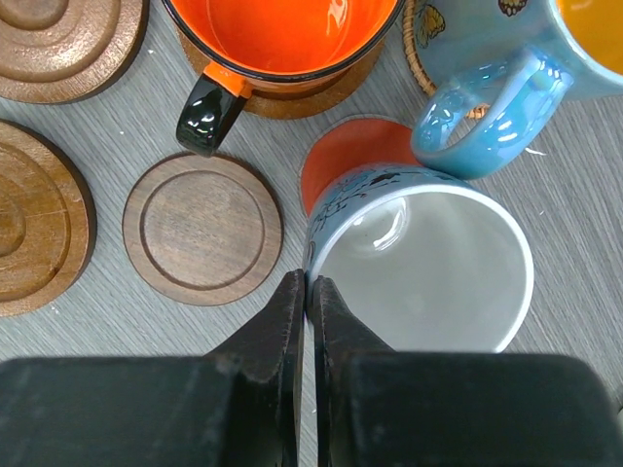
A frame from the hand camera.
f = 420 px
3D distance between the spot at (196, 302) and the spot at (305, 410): 14.7 cm
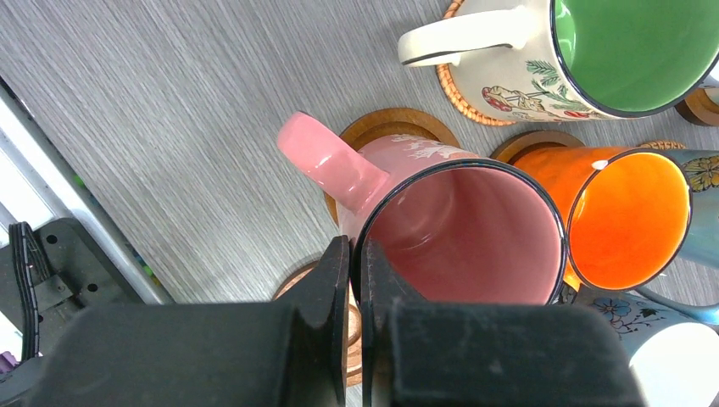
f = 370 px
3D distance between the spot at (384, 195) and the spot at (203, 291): 20.0 cm
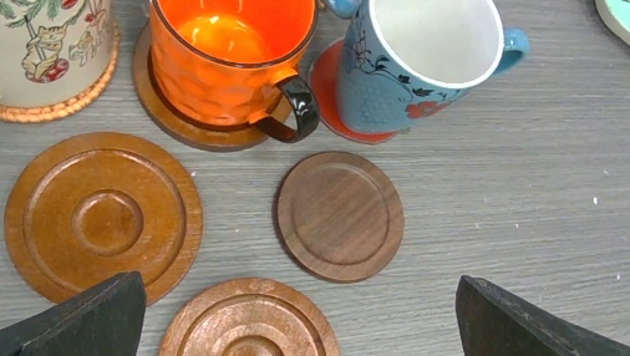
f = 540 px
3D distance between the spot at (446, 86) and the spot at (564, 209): 19.6 cm
